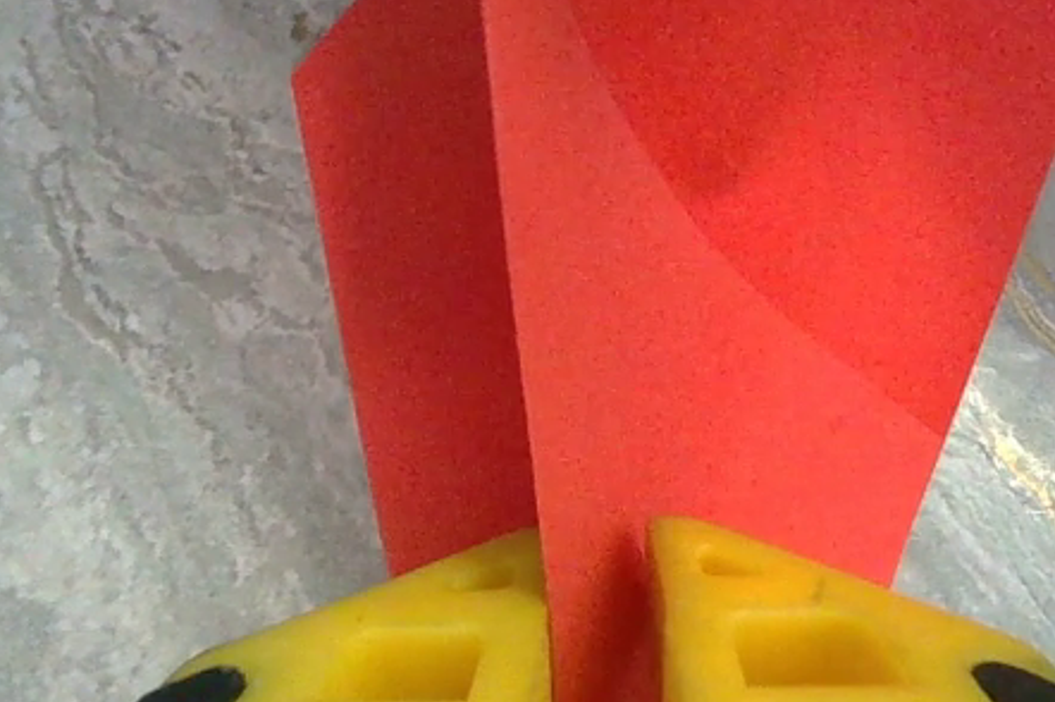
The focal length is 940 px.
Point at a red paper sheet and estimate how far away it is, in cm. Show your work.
Location: (796, 161)
Opposite edges: (330, 42), (996, 298)
Apparent size = √((996 - 330)² + (298 - 42)²) = 714 px
Actual size ≈ 9.5 cm
Distance from the camera = focal length × actual size / apparent size = 940 × 9.5 / 714 = 12.5 cm
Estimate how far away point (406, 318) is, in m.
0.108
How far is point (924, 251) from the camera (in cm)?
12.2
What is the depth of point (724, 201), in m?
0.111
